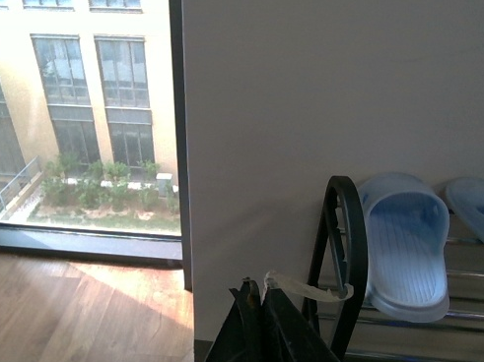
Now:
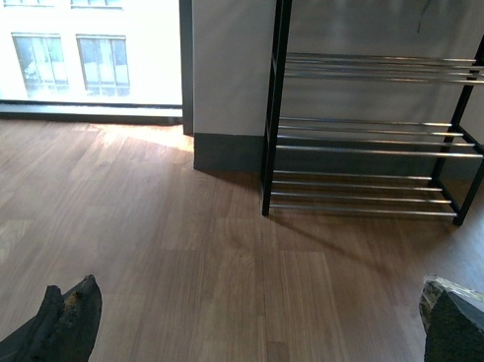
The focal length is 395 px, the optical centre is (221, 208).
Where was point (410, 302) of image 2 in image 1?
hidden
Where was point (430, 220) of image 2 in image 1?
hidden
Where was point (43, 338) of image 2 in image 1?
on the gripper
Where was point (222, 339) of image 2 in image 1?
hidden
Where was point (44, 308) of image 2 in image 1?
on the gripper
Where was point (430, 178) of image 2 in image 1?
hidden
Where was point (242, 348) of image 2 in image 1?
out of view
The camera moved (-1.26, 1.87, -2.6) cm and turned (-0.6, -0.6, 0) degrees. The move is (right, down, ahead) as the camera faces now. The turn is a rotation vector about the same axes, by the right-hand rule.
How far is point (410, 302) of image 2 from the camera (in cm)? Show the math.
Match in image 1: hidden, so can't triangulate
Estimated depth ≈ 78.3 cm
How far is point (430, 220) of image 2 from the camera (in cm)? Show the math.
Match in image 1: hidden, so can't triangulate
Estimated depth ≈ 102.6 cm
